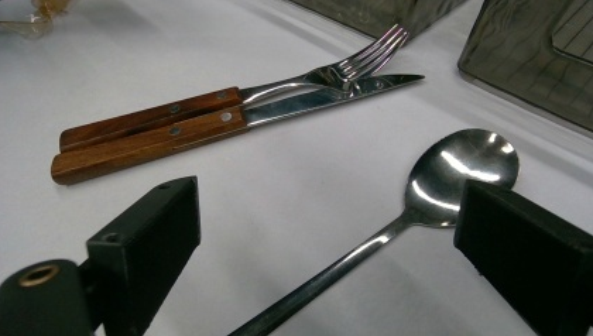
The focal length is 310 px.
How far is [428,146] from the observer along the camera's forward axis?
153 millimetres

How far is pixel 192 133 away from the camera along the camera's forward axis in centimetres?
15.6

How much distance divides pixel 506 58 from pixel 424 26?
6.8 centimetres

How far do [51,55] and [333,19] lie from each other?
0.691ft

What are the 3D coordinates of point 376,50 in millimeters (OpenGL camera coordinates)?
(50, 73, -190)

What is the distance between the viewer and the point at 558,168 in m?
0.14

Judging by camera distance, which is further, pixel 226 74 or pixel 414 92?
pixel 226 74

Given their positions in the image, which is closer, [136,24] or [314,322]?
[314,322]

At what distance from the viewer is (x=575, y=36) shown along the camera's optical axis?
0.440 ft

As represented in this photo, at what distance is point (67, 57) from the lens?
223mm

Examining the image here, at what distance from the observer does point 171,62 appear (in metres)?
0.21

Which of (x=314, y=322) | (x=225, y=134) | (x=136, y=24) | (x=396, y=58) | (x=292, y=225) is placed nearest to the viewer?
(x=314, y=322)

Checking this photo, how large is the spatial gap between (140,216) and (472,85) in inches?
7.36

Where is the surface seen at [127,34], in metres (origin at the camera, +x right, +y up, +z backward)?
(-0.131, 0.104, -0.237)

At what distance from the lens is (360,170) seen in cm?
14.7

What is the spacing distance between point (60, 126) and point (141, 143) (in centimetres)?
6.9

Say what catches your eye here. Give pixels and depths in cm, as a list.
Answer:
- spoon (449, 178): 12.7 cm

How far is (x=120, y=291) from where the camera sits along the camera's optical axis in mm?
55
